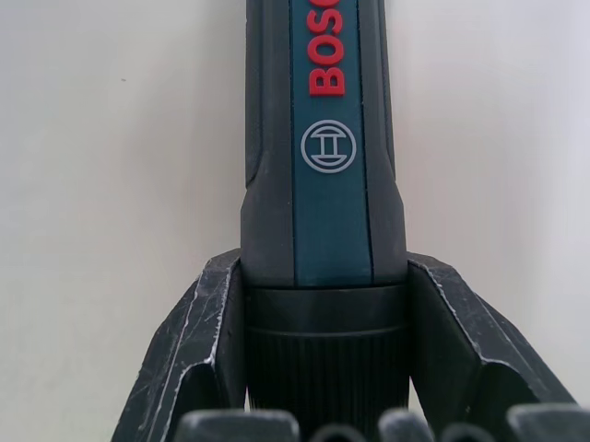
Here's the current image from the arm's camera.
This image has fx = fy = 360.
[request] Depth of pixel (365, 99) from the viewer? Reply in plain English.
[reply] Its depth is about 8.0 cm.
[request] How far is pixel (394, 388) from where the picture was taken? Reply in plain English.
[reply] The camera is 7.7 cm from pixel (394, 388).
[request] Report the depth value at pixel (305, 346). Reply in plain English.
[reply] I'd say 7.2 cm.
[request] Work out how far pixel (356, 52) is from pixel (453, 273). Reply in plain English.
[reply] Approximately 5.3 cm.
